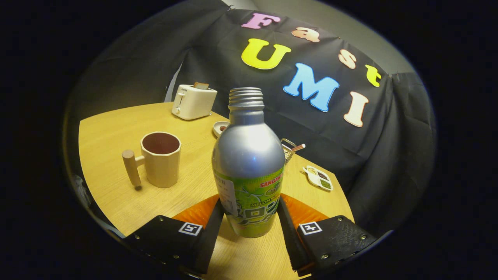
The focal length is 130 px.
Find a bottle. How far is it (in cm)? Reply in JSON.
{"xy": [249, 163], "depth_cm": 8.2}
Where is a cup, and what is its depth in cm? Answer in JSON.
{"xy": [160, 158], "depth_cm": 17.0}
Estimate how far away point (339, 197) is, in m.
0.399
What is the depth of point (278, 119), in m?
0.768
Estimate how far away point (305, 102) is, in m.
0.693
